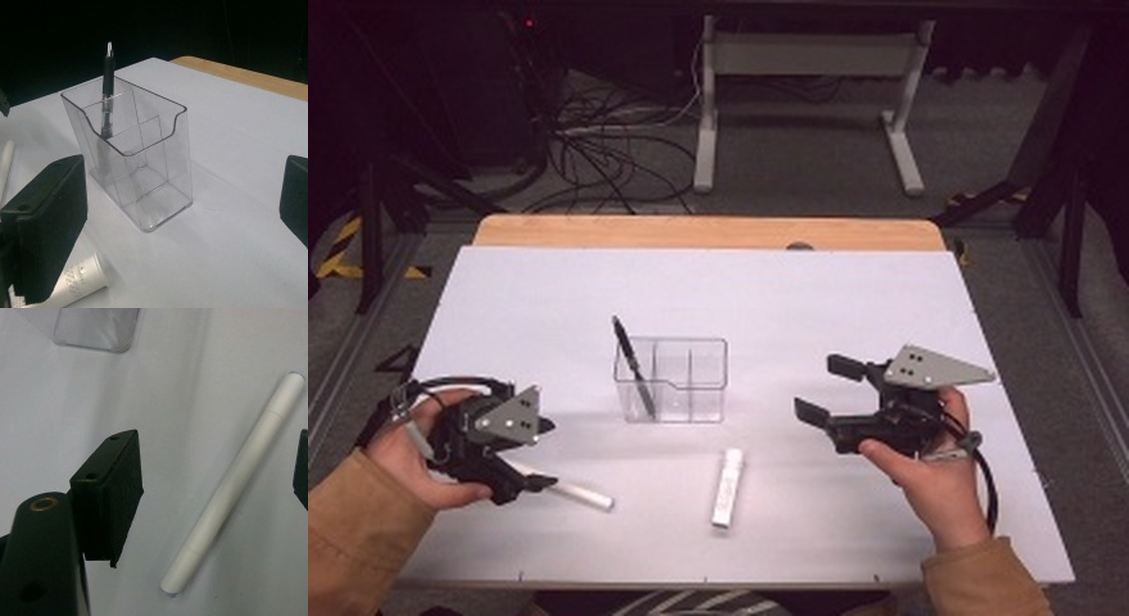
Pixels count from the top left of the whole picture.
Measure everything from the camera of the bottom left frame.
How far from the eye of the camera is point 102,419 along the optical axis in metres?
0.19

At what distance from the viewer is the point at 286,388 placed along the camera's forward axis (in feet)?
0.50

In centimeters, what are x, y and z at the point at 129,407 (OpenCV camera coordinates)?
(-1.6, -3.6, 19.0)

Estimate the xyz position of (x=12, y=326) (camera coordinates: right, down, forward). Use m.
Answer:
(-0.102, -0.099, 0.222)

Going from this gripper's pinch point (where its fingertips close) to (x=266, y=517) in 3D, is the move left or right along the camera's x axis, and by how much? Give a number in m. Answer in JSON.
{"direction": "right", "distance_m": 0.039}

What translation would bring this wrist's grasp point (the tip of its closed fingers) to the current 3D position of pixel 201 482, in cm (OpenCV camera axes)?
(0.2, 1.1, 6.2)

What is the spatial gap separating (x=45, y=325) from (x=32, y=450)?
0.08 metres

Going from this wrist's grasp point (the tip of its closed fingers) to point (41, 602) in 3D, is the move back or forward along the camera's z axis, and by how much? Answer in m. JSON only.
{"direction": "back", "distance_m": 0.057}

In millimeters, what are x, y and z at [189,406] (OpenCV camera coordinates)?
(23, -36, 178)

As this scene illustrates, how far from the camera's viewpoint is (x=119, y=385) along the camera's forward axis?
0.19 meters

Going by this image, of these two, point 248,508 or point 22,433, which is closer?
point 248,508

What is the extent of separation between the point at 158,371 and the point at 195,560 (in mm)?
123

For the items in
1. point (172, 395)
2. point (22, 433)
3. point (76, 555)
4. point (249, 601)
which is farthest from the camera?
point (22, 433)

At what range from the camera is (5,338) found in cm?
22.2

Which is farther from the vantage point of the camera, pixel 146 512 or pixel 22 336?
pixel 22 336

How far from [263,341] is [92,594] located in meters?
0.19

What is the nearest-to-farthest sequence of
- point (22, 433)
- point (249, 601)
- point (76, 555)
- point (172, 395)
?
1. point (76, 555)
2. point (249, 601)
3. point (172, 395)
4. point (22, 433)

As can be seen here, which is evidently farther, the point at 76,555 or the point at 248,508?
the point at 248,508

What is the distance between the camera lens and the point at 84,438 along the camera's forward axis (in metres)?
0.20

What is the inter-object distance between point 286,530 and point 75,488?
0.13m

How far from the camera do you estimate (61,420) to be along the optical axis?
7.96 inches

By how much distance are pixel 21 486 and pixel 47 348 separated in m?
0.10

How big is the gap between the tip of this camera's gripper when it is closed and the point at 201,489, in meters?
0.06

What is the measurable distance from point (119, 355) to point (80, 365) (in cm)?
2.9

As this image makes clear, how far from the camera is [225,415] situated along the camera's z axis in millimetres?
171

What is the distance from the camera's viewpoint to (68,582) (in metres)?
0.06

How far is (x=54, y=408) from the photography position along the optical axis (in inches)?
8.07
